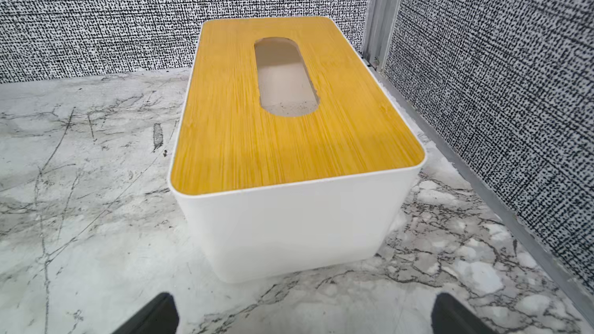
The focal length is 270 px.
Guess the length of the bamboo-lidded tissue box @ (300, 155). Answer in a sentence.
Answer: The longest visible dimension of the bamboo-lidded tissue box @ (300, 155) is 215 mm.
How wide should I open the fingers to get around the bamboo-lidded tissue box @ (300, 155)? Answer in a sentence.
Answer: The width across the bamboo-lidded tissue box @ (300, 155) works out to 128 mm.
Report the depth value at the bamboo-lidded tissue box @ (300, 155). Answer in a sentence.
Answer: Looking through the camera, the bamboo-lidded tissue box @ (300, 155) is about 137 mm away.
